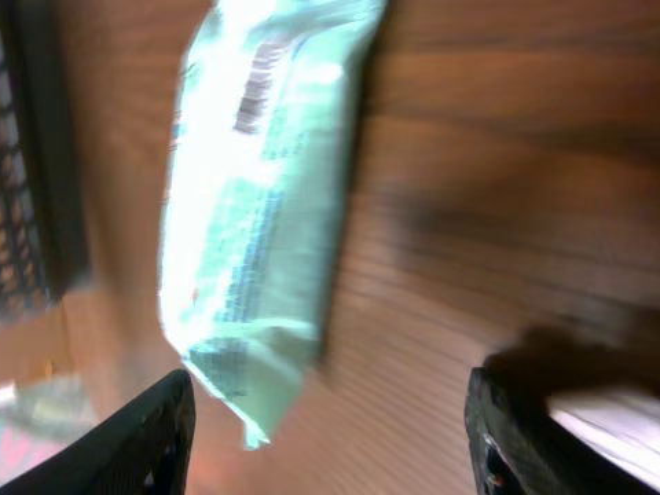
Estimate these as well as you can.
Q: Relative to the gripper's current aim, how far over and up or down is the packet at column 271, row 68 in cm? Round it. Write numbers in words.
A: left by one centimetre, then up by seven centimetres
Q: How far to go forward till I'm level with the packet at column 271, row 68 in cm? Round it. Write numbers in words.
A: four centimetres
